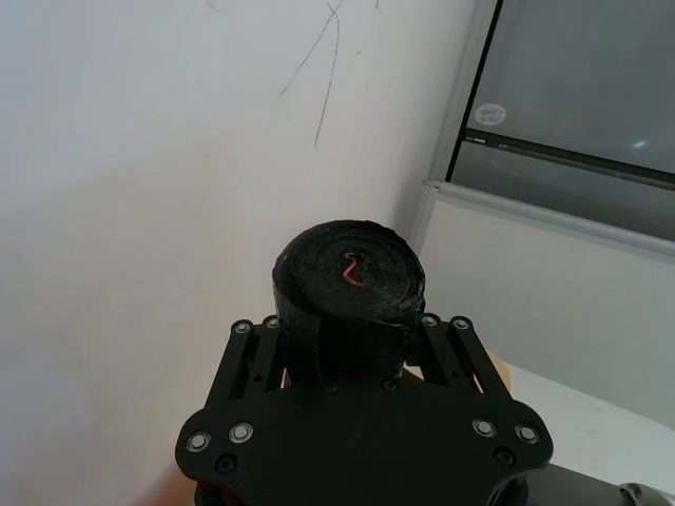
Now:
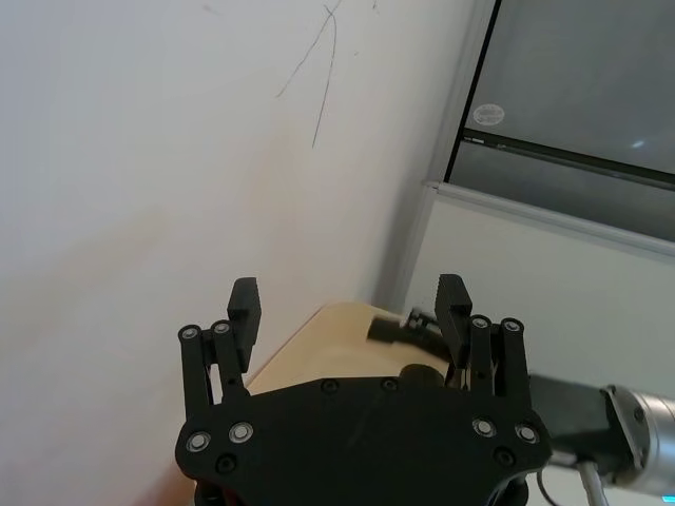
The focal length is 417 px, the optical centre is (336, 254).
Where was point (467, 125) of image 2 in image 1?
[469, 125]
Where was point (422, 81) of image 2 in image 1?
[424, 81]
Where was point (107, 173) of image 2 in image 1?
[114, 168]
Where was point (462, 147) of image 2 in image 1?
[463, 146]
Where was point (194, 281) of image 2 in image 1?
[198, 277]
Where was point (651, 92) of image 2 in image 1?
[652, 92]
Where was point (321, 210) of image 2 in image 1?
[323, 208]
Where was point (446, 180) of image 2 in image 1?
[448, 180]
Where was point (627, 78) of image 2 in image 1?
[628, 78]
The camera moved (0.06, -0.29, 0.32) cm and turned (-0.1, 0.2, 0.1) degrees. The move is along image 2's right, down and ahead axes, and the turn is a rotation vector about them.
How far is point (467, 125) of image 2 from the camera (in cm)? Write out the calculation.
Same point in image 1: (469, 125)
Lens distortion: small
With the camera's turn undone = (469, 125) rotated by (0.1, -0.2, -0.1) degrees = (467, 124)
Parallax in y = 124 − 125 = -1 px, too small to triangulate
Estimated depth ≈ 123.8 cm
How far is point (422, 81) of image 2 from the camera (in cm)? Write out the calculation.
Same point in image 1: (424, 81)
Lens distortion: small
With the camera's turn undone = (424, 81) rotated by (0.1, -0.2, -0.1) degrees = (422, 80)
Parallax in y = 80 − 81 = -1 px, too small to triangulate
Estimated depth ≈ 73.4 cm
